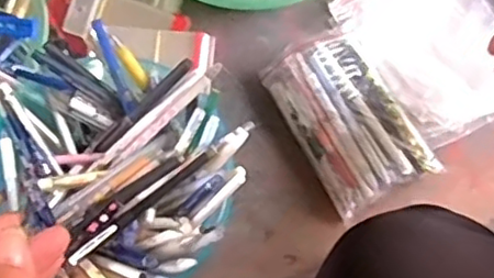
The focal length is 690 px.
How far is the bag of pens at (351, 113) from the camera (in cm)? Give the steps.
Opposite edges: (294, 46), (380, 198)
Actual span ≈ 16.2 cm
Span in pixels = √((380 - 294)² + (198 - 46)²) = 175 px
Distance from the camera = focal length · actual span / span in pixels = 690 · 16.2 / 175 = 63.9 cm
